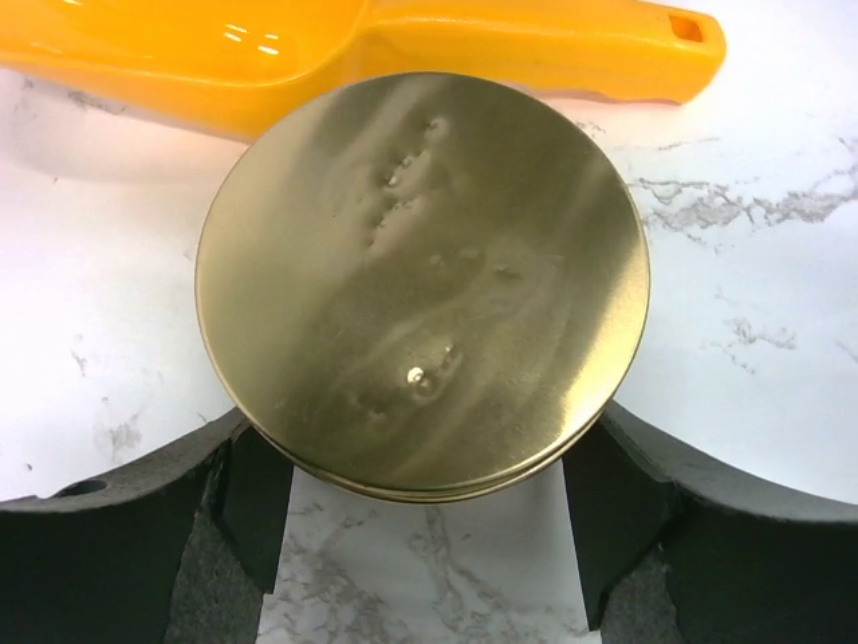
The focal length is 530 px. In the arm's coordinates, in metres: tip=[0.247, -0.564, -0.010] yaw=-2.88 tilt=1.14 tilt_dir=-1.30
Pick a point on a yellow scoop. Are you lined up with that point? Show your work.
Yellow scoop: at (319, 39)
Where the gripper would land if lowered vertically: (430, 390)
Gap right in the picture ≈ -0.032 m
Gap up in the picture ≈ 0.100 m
Picture right, in the arm's axes = (cos(yaw), sin(yaw)) = (cos(-2.88), sin(-2.88)) = (-0.966, -0.259)
Picture up, in the arm's axes = (-sin(yaw), cos(yaw)) = (0.259, -0.966)
Move = gap right × picture right + gap up × picture up = -0.032 × (-0.966, -0.259) + 0.100 × (0.259, -0.966) = (0.057, -0.088) m
Goal = tip + move = (0.247, -0.564) + (0.057, -0.088) = (0.304, -0.652) m
Distance to move = √(0.057² + (-0.088)²) = 0.105 m
Lined up (within 0.02 m)? 0.105 ≥ 0.02, so no
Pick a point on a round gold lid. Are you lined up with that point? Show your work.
Round gold lid: at (424, 264)
Where the gripper would land if lowered vertically: (430, 390)
Gap right in the picture ≈ 0.001 m
Gap up in the picture ≈ 0.013 m
Picture right, in the arm's axes = (cos(yaw), sin(yaw)) = (cos(-2.88), sin(-2.88)) = (-0.966, -0.259)
Picture up, in the arm's axes = (-sin(yaw), cos(yaw)) = (0.259, -0.966)
Move = gap right × picture right + gap up × picture up = 0.001 × (-0.966, -0.259) + 0.013 × (0.259, -0.966) = (0.002, -0.013) m
Goal = tip + move = (0.247, -0.564) + (0.002, -0.013) = (0.249, -0.577) m
Distance to move = √(0.002² + (-0.013)²) = 0.013 m
Lined up (within 0.02 m)? 0.013 < 0.02, so yes
